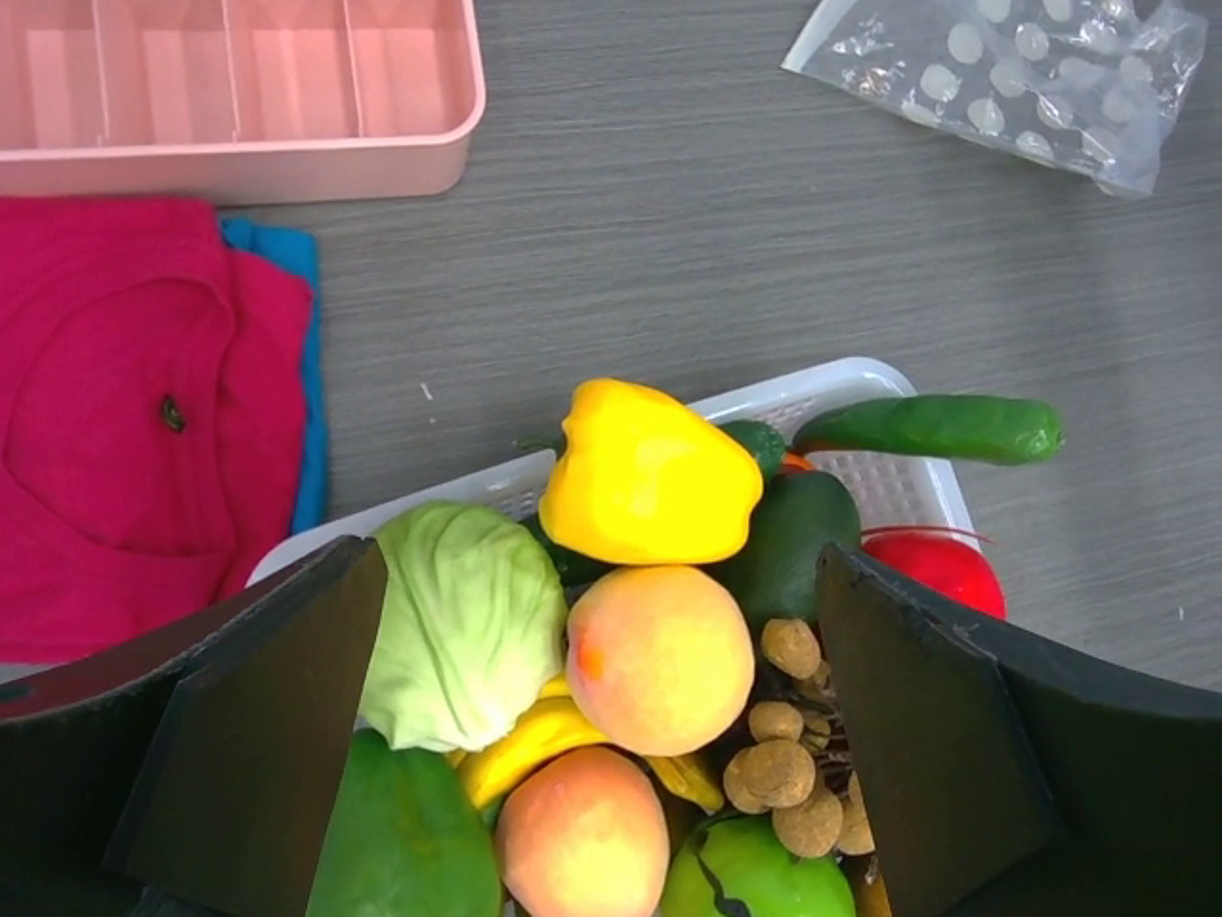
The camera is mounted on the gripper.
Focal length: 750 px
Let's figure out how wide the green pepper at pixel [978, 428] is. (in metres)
~0.029 m
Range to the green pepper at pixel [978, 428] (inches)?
~13.5 in
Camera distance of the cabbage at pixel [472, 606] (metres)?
~0.275 m
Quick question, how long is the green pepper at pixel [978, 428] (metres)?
~0.120 m
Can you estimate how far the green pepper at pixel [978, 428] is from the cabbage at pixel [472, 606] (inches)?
~9.4 in
